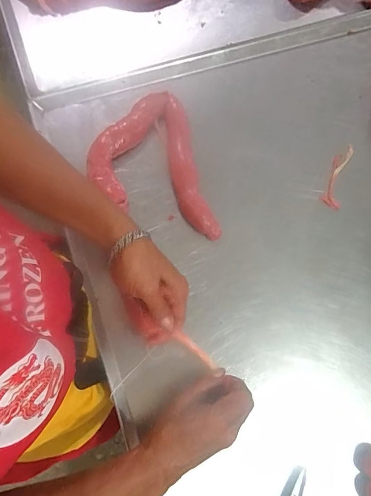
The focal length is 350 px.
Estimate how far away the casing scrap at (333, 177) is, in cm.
52.5
